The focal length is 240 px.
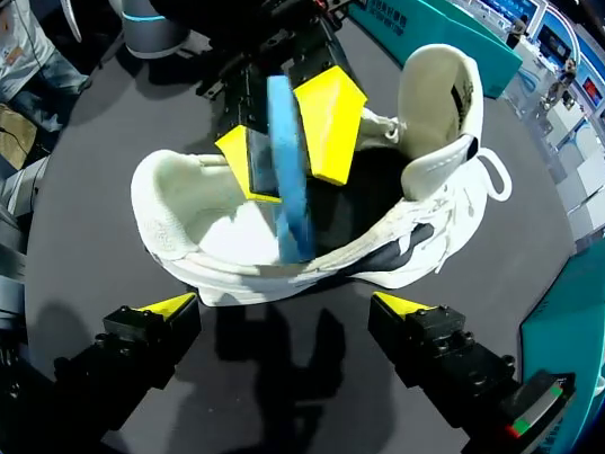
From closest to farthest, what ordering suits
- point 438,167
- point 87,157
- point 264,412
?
1. point 438,167
2. point 264,412
3. point 87,157

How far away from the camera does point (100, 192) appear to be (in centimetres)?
19.3

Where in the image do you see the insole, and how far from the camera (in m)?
(290, 178), 0.097 m

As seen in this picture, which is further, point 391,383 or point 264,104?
point 391,383

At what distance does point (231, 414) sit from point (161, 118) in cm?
32.5

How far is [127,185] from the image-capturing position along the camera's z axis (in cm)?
20.1

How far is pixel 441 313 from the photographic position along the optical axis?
2.96 inches

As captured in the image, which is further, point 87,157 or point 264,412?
point 87,157

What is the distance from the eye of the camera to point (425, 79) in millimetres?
85

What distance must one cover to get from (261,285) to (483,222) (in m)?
0.275

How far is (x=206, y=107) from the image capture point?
24.8cm

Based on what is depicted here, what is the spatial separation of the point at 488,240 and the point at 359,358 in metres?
0.206

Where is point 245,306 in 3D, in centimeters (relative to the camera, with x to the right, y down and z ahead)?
(-4.4, 6.4, 17.8)

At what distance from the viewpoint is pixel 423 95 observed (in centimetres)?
9.5

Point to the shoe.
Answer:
[202,236]

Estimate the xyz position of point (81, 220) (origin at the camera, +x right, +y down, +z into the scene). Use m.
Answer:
(-0.241, -0.003, 0.179)

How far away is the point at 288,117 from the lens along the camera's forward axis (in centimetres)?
8.9

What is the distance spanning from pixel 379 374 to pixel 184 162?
8.23 inches

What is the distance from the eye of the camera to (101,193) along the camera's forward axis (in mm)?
193
